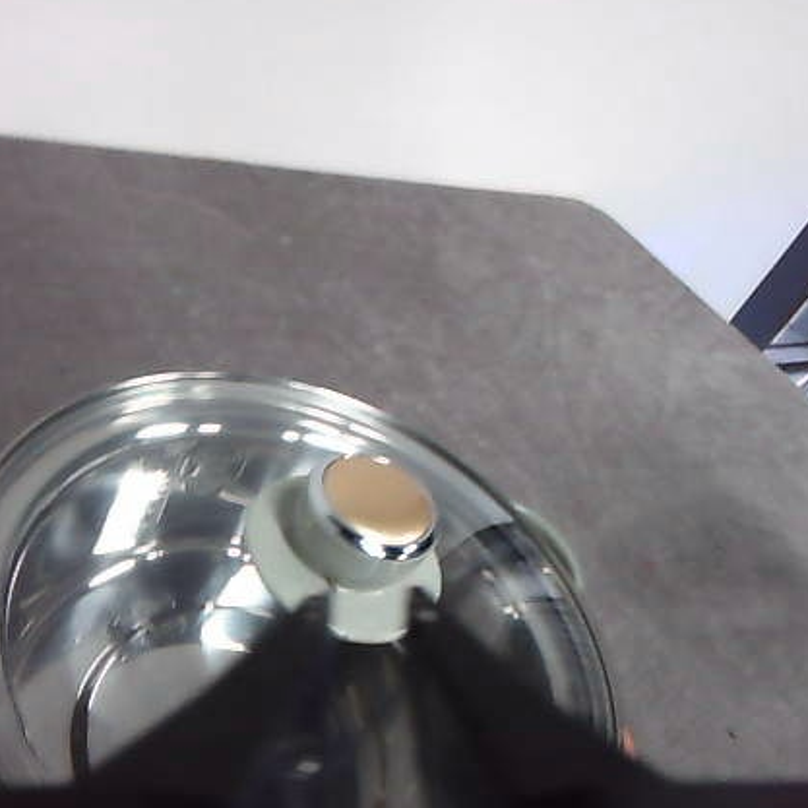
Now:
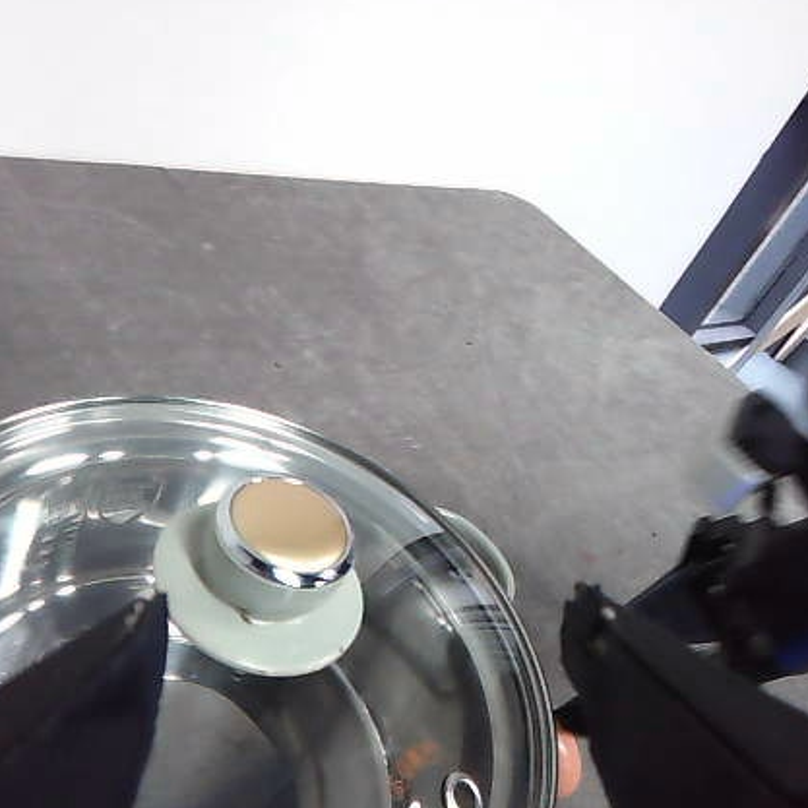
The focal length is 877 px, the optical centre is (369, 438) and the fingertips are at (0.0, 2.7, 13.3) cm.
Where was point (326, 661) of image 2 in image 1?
[404, 632]
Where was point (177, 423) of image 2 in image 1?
[267, 403]
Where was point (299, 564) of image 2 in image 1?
[386, 537]
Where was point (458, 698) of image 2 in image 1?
[521, 685]
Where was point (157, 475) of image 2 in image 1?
[242, 453]
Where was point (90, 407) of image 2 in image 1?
[188, 381]
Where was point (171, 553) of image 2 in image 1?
[262, 521]
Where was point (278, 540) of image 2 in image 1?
[368, 513]
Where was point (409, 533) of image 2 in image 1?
[480, 521]
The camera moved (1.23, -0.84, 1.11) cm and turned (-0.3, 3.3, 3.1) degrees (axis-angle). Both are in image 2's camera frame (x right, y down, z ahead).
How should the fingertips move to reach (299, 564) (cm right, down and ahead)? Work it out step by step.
In image 1: (386, 537)
Lens distortion: small
Corrected for the turn = (386, 537) rotated by (0.3, -3.3, -3.1) degrees = (341, 533)
Shift in x = 341 - 299 = 42 px
Pixels from centre = 341 - 369 = -28 px
Depth = (focal length × move right - pixels from centre × move ahead) / shift = (877 × 1.23 - (-28) × 1.11) / 42 = (1078.71 - (-31.08)) / 42 = 1109.79 / 42 = 26.4 cm
Right of the camera = (x - centre x) × depth / focal length = (299 - 369) × 26.4 / 877 = -2.1 cm
Down from the camera = (y - centre y) × depth / focal length = (564 - 438) × 26.4 / 877 = 3.8 cm
Offset = (right, down, depth) - fingertips = (-2.1, 3.8, 26.4) - (0.0, 2.7, 13.3) = (-2.1, 1.1, 13.1) cm
Between the fingers? no
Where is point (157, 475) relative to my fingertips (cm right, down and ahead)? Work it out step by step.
In image 1: (242, 453)
Lens distortion: small
Corrected for the turn = (242, 453) rotated by (0.3, -3.3, -3.1) degrees = (191, 457)
Shift in x = 191 - 157 = 34 px
Pixels from centre = 191 - 369 = -178 px
Depth = (focal length × move right - pixels from centre × move ahead) / shift = (877 × 1.23 - (-178) × 1.11) / 34 = (1078.71 - (-197.58)) / 34 = 1276.29 / 34 = 37.5 cm
Right of the camera = (x - centre x) × depth / focal length = (157 - 369) × 37.5 / 877 = -9.1 cm
Down from the camera = (y - centre y) × depth / focal length = (475 - 438) × 37.5 / 877 = 1.6 cm
Offset = (right, down, depth) - fingertips = (-9.1, 1.6, 37.5) - (0.0, 2.7, 13.3) = (-9.1, -1.1, 24.2) cm
Between the fingers? no
